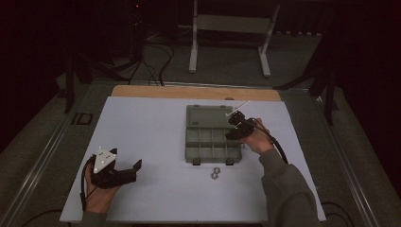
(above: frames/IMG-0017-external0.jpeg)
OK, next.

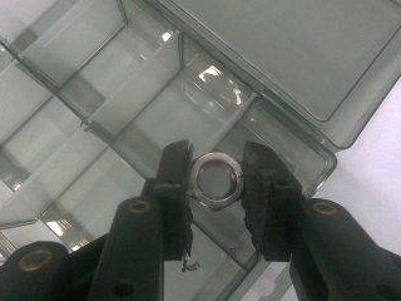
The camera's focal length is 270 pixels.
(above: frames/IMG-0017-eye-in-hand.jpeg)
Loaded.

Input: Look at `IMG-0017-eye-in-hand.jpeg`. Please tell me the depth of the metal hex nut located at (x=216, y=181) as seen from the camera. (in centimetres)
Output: 10.2
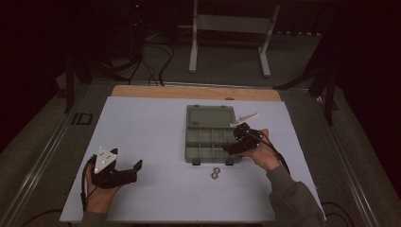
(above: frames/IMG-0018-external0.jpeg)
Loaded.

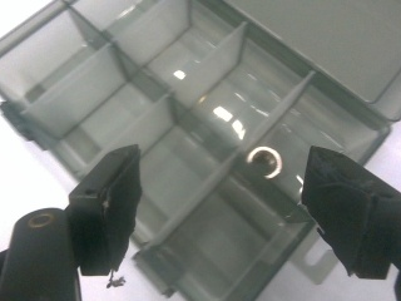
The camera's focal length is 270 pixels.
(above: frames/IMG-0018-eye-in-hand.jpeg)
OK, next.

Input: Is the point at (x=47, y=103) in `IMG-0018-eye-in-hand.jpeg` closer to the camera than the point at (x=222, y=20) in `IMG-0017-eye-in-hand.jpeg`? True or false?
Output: true
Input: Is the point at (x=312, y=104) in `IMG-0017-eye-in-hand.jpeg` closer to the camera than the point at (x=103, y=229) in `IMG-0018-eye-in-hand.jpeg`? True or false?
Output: false
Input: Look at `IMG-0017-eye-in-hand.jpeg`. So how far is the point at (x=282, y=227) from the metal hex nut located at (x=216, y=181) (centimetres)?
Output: 3.3
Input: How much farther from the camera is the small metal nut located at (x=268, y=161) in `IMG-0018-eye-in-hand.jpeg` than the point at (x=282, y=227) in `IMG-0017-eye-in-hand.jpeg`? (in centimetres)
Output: 9.5
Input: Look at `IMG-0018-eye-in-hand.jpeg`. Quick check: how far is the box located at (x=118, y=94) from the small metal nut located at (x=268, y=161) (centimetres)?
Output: 11.2
